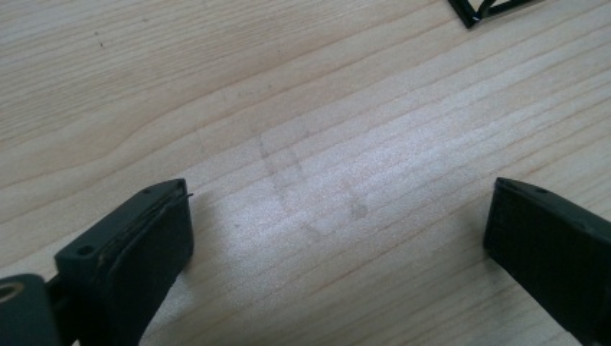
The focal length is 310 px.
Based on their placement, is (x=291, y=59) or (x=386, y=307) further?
(x=291, y=59)

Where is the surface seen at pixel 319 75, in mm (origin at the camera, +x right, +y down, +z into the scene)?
(5, -36, 117)

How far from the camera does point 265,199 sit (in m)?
0.10

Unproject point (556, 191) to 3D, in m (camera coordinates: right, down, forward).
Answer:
(0.083, 0.006, 0.103)

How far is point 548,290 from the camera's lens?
66 mm

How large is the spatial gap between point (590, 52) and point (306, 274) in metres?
0.13

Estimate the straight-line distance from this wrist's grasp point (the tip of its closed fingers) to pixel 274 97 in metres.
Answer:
0.04

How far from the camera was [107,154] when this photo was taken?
109mm

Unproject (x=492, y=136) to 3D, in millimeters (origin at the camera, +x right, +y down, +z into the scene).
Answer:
(65, -13, 109)

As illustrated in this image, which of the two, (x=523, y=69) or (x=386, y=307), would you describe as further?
(x=523, y=69)

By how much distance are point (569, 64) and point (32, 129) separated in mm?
200

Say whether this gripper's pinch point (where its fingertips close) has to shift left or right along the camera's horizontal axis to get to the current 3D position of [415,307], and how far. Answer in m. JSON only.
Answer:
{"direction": "right", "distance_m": 0.023}

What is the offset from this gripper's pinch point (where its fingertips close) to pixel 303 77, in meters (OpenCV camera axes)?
(-0.011, -0.043, 0.003)

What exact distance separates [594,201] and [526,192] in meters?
0.05

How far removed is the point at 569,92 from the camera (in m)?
0.11

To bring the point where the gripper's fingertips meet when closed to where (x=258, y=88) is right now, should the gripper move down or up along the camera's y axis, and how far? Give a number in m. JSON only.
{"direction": "up", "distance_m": 0.039}

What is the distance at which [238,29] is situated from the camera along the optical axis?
4.83 inches

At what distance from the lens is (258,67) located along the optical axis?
11.8 centimetres

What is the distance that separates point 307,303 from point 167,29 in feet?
0.38

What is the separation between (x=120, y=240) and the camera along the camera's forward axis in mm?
62

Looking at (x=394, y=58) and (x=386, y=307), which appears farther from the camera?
(x=394, y=58)

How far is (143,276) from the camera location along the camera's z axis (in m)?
0.07

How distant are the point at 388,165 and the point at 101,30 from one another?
0.12 m

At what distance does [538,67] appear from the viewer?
11.7 centimetres
